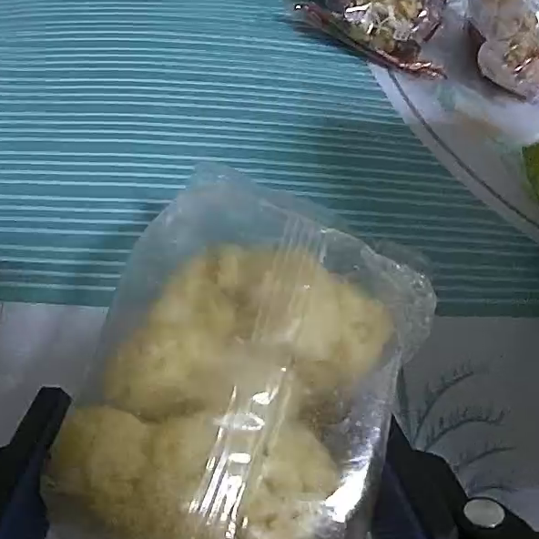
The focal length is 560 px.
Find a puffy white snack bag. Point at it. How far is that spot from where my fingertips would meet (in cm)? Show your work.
Where the fingertips would meet: at (200, 406), depth ≈ 13.1 cm
Puffy white snack bag: at (218, 450), depth ≈ 9.0 cm
Ahead = object depth - fingertip depth = 9.0 - 13.1 = -4.1 cm
Right of the fingertips ≈ 0.3 cm
Down from the fingertips ≈ -0.3 cm
Total distance = sqrt(ahead^2 + right^2 + down^2) = sqrt((-4.1)^2 + 0.3^2 + (-0.3)^2) = 4.1 cm
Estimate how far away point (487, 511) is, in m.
0.073
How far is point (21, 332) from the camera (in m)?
0.134
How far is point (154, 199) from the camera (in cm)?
15.7
